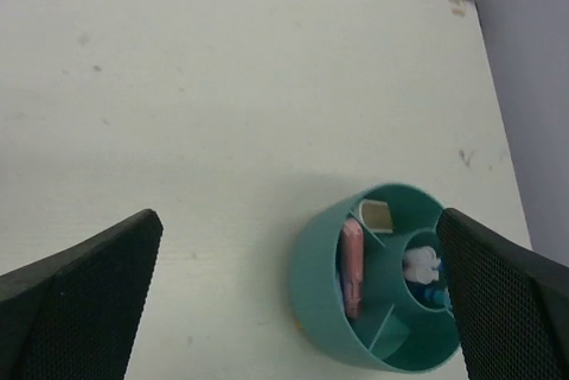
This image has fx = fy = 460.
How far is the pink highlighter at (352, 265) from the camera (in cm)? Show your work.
True size: about 8.0 cm
Edge pixels: (352, 219), (352, 317)
Size in pixels = 317 - 219 = 98 px
Distance from the camera = focal length * true size / size in pixels = 460 * 8.0 / 98 = 37.6 cm
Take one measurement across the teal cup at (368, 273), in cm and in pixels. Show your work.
True size: about 13.7 cm
Edge pixels: (359, 193), (381, 370)
Size in pixels = sqrt((381 - 359)^2 + (370 - 193)^2) = 178 px
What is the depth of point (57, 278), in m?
0.090
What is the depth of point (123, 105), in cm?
39.2
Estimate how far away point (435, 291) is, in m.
0.367
